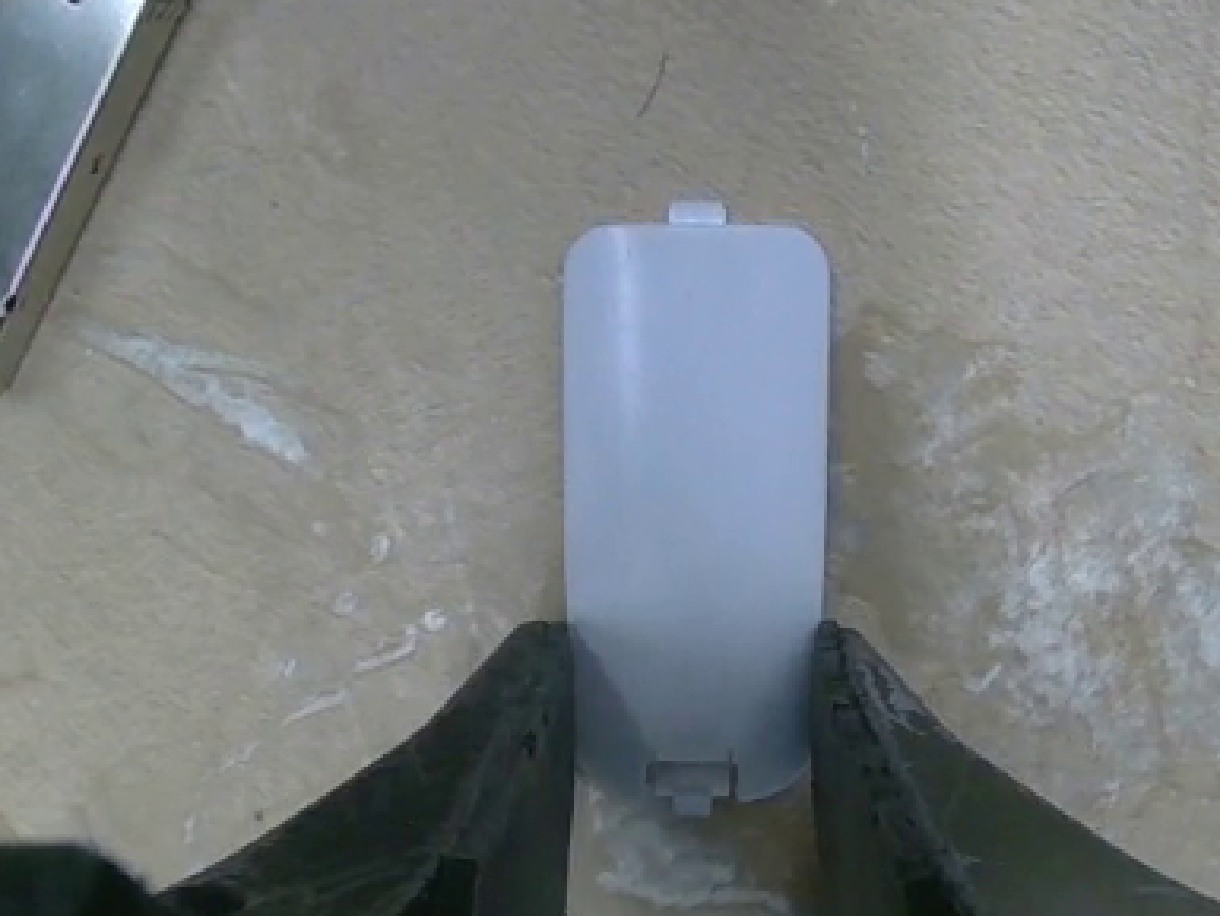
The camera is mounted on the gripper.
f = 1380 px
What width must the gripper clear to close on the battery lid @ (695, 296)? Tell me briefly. About 0.03 m across.
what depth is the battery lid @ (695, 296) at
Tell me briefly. Looks like 0.14 m.
